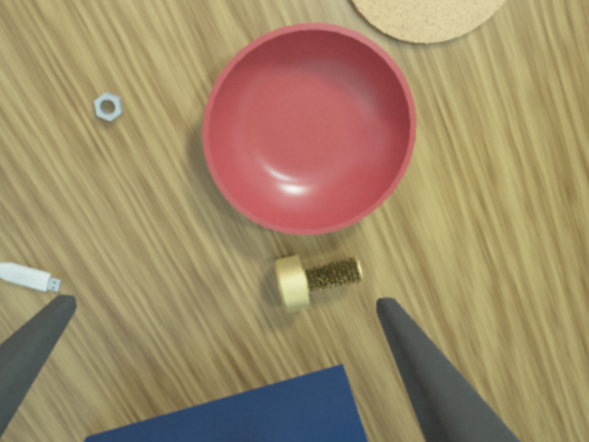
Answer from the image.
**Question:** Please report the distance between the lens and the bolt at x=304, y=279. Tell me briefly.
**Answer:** Somewhere near 26.6 centimetres.

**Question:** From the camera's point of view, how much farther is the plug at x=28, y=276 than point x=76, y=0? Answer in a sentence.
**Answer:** Depth difference is 4.3 centimetres.

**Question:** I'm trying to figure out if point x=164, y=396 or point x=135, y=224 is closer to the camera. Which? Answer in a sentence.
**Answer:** The closer one is point x=135, y=224.

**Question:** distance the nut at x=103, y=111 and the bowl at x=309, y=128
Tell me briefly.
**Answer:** approx 11.0 centimetres

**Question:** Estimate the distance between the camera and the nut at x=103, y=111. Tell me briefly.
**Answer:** 24.7 centimetres, roughly.

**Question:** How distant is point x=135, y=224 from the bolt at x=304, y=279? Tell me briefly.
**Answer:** Estimated: 10.1 centimetres.

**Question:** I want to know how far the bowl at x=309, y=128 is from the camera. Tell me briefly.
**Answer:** 26.2 centimetres.

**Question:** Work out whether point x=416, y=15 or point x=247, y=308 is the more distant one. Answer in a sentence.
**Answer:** Point x=247, y=308 lies farther out.

